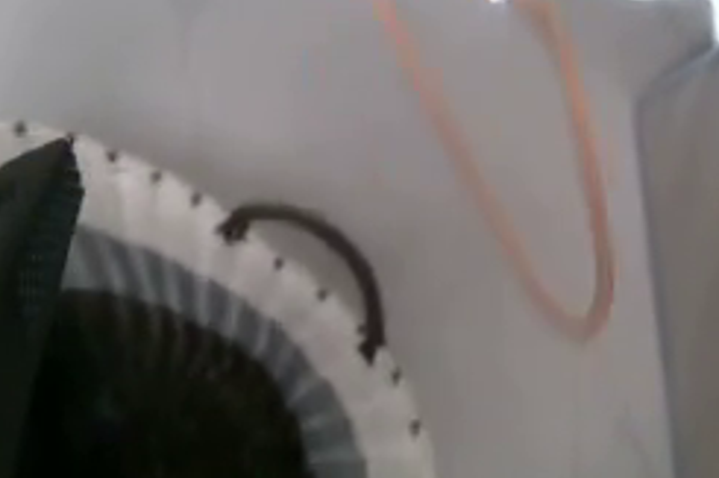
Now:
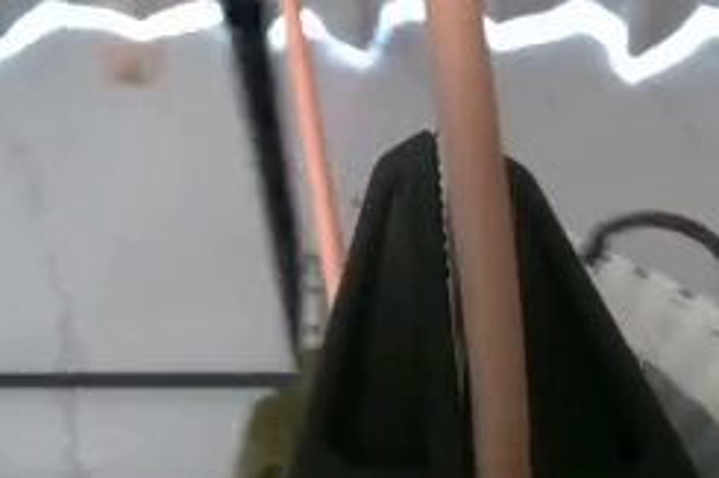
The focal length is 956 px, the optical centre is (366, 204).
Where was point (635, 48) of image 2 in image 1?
out of view
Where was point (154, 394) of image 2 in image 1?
out of view
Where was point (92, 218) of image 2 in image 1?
out of view
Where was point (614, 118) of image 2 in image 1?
[344, 10]
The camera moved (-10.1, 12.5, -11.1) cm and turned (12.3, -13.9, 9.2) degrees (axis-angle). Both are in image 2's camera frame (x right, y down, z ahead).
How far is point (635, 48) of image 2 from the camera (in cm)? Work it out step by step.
Same point in image 1: out of view, so can't triangulate
Depth ≈ 142.9 cm
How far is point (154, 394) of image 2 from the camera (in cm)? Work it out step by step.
Same point in image 1: out of view, so can't triangulate
Depth ≈ 118.8 cm
